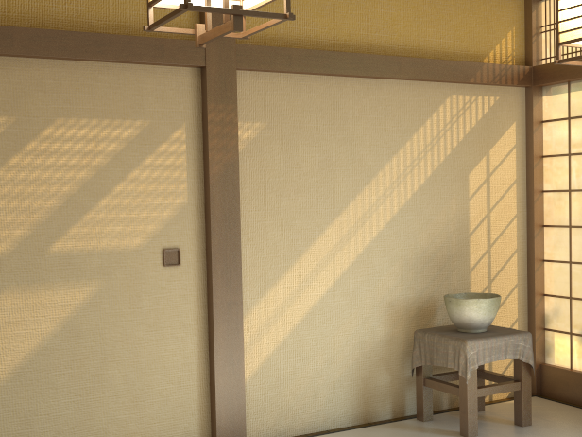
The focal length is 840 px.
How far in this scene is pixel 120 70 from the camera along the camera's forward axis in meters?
4.63

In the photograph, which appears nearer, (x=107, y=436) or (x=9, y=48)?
(x=9, y=48)

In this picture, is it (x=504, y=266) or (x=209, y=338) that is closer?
(x=209, y=338)

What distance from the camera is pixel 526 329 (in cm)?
606

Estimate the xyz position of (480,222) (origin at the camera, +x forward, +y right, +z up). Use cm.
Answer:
(584, 133, -3)

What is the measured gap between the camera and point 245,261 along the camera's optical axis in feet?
16.4

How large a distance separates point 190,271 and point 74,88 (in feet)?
3.93

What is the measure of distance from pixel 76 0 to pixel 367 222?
2205mm

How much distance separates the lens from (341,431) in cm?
519

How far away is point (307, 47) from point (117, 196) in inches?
59.3

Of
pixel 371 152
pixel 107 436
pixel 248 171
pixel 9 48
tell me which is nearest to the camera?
pixel 9 48

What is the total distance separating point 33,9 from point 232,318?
1995 mm

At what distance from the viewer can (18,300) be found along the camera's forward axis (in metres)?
4.39

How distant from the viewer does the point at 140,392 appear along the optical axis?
4.70 metres

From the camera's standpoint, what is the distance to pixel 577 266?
18.9ft

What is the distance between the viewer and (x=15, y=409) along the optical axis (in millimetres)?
4383

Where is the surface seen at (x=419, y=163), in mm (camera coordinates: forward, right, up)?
(5591, 856, 369)

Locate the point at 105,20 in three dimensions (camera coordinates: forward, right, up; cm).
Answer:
(459, -101, 107)

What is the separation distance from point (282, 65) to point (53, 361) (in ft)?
7.01

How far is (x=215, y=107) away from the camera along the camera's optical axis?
4819 mm

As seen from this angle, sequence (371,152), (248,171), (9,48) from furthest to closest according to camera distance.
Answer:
(371,152) → (248,171) → (9,48)

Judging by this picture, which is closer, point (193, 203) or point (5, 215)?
point (5, 215)

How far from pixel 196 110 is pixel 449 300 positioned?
1.94 m
